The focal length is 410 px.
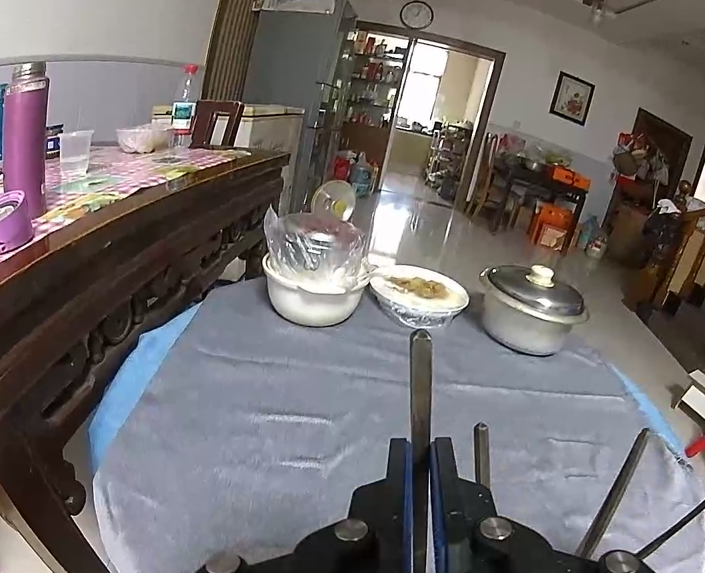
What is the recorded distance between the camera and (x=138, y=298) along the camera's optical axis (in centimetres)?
53.1

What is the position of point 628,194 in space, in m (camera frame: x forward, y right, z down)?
(4.226, 3.403, -1.297)

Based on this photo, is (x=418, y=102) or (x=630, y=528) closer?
(x=630, y=528)

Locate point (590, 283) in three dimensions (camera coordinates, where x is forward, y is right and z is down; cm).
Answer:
(320.5, 209.7, -8.1)

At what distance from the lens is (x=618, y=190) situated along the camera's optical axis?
167.23 inches

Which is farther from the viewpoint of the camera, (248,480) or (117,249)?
(117,249)

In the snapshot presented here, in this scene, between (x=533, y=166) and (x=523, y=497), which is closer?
(x=523, y=497)

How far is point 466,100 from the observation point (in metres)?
4.487

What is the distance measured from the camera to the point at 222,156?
2.894 feet

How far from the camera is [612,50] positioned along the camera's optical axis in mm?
3596

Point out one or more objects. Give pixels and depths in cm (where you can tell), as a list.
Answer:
- plastic bag (316,281): 61.2 cm
- grey tablecloth (281,421): 45.4 cm
- purple flask (23,138)
- dark wooden sideboard (82,288): 38.8 cm
- dark metal chopstick (419,381)
- lidded metal pot (534,304): 64.1 cm

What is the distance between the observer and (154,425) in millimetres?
410

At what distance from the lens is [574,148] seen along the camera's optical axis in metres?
4.207

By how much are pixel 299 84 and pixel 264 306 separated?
258.4 cm

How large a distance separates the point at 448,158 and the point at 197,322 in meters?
4.812

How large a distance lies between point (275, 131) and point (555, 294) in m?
1.836

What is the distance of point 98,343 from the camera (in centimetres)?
44.7

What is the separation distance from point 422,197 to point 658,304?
3.008 meters
